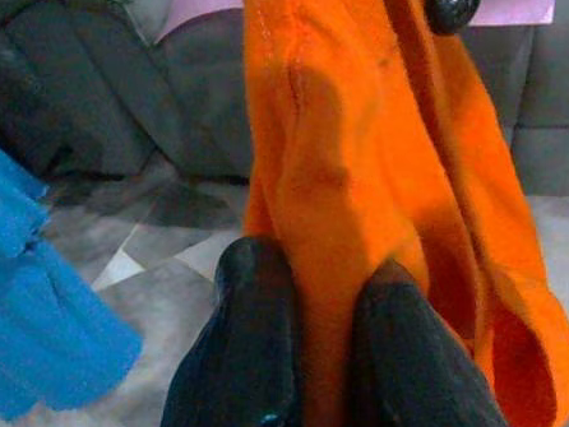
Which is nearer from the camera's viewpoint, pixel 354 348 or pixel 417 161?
pixel 354 348

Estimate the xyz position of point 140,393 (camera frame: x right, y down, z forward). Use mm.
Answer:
(-261, 326, 914)

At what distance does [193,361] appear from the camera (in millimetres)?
65

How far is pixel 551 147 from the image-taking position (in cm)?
85.5

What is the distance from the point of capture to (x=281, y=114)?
0.307 ft

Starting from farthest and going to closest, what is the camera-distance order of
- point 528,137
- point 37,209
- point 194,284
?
point 194,284
point 528,137
point 37,209

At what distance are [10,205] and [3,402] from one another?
0.439 meters

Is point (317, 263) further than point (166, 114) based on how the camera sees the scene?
No

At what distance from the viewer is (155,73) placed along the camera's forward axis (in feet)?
3.139

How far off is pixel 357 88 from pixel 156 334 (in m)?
0.971

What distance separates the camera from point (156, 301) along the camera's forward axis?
1.044 m

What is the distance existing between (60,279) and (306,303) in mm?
785

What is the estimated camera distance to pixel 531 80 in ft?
2.489

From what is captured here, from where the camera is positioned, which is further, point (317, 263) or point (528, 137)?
point (528, 137)

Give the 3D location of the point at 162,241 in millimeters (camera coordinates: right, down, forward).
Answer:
(-276, 64, 1155)

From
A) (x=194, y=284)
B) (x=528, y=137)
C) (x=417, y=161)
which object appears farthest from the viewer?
(x=194, y=284)

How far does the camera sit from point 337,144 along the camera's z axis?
8.4cm

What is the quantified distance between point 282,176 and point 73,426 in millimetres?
983

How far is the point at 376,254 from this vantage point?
8.0 cm

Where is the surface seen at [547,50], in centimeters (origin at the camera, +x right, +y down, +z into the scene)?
(35.8, -22.2, 71.5)

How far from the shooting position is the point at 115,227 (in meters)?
1.226

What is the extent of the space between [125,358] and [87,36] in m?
0.600

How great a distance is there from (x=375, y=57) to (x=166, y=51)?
0.847 m
